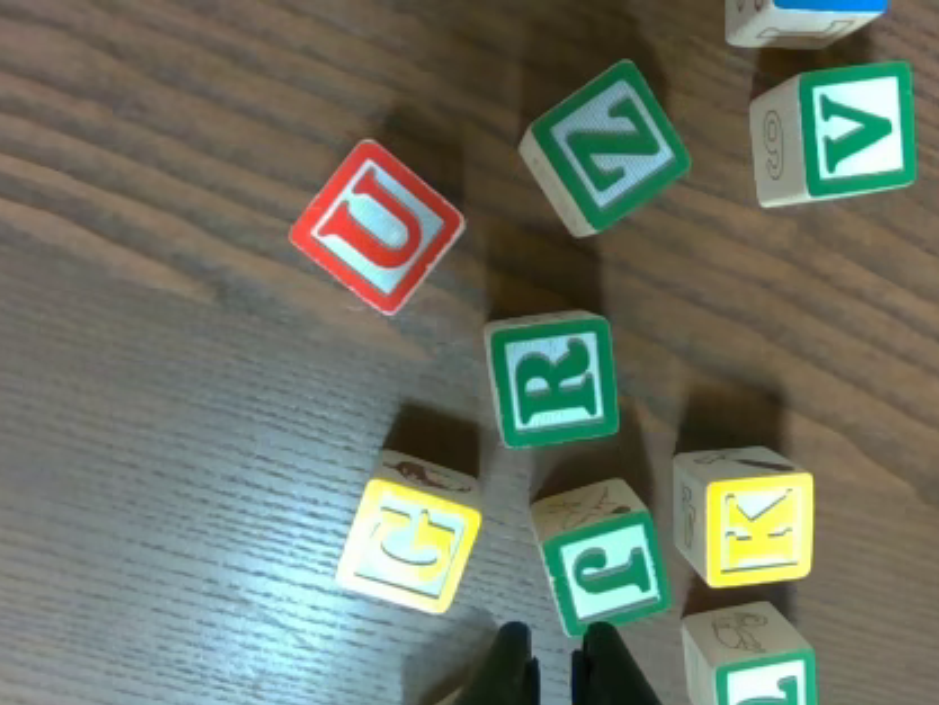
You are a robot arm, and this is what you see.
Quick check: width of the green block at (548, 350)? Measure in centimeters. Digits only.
3.1
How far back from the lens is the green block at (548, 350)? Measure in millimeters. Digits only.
179
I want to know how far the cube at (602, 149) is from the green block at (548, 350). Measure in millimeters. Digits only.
49
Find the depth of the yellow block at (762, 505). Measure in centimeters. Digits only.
19.4
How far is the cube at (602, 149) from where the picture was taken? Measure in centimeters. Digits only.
17.2
